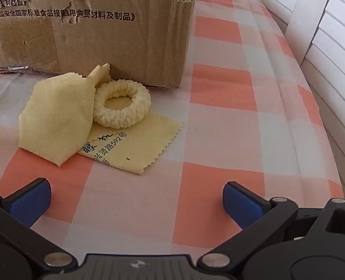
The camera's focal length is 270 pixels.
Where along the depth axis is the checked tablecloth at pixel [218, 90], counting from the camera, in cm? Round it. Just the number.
22
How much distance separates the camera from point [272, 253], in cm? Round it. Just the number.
7
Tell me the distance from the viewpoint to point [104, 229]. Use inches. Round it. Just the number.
5
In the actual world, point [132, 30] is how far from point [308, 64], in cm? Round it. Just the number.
26
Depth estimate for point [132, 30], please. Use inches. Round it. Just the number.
7
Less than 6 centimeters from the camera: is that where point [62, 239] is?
No
